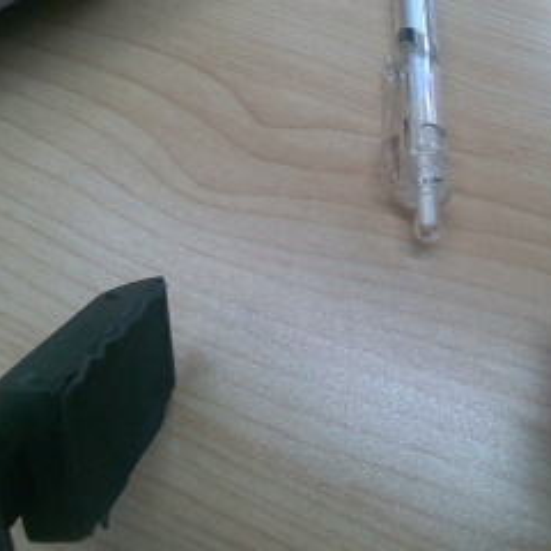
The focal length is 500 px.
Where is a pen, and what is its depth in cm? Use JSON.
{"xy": [414, 136], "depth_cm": 12.7}
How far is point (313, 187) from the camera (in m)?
0.125
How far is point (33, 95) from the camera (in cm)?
14.0
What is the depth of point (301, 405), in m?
0.100
